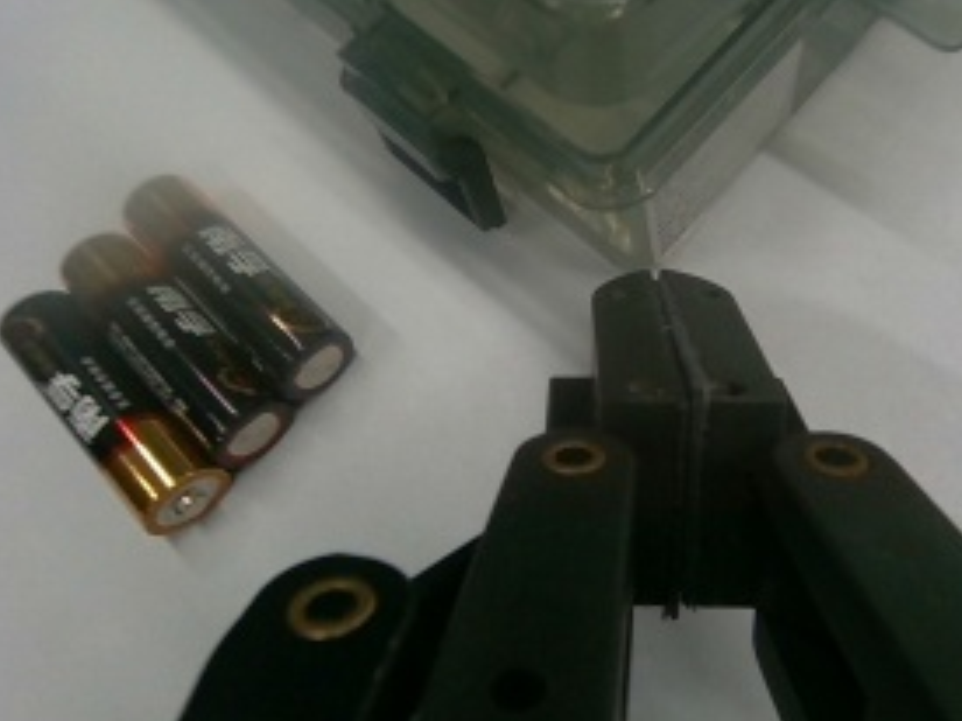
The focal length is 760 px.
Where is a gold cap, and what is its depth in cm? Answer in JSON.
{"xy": [169, 481], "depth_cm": 11.6}
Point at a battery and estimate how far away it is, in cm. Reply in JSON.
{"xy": [141, 446], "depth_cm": 11.8}
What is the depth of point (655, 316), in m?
0.092
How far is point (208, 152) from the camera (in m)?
0.153
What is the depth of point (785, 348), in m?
0.122
